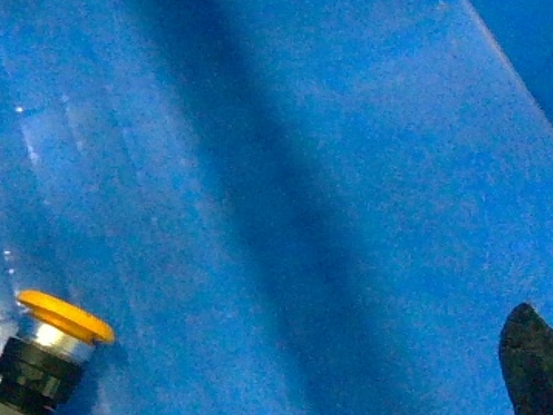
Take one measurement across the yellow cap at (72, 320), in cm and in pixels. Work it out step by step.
Real size ~ 3.7 cm
Opposite edges: (19, 295), (114, 340)
Apparent size = sqrt((114 - 19)**2 + (340 - 295)**2) = 105 px
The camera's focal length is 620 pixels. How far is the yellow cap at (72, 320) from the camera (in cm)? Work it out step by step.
Depth = focal length * real size / apparent size = 620 * 3.7 / 105 = 21.8 cm
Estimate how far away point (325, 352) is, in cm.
25.2
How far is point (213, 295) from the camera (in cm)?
25.9
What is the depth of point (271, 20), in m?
0.314
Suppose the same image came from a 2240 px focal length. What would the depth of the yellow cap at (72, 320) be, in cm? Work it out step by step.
Depth = focal length * real size / apparent size = 2240 * 3.7 / 105 = 78.9 cm
